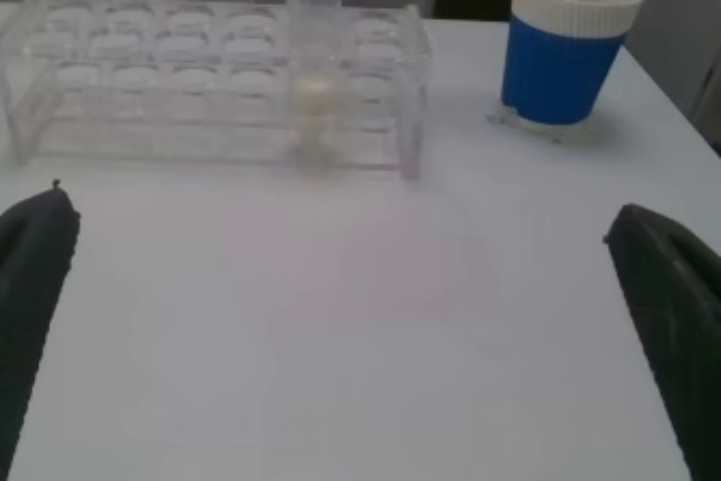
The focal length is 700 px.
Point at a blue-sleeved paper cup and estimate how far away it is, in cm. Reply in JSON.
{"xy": [570, 24], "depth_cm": 40.5}
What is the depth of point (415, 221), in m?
0.382
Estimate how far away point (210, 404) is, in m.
0.285
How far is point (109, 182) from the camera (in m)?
0.399
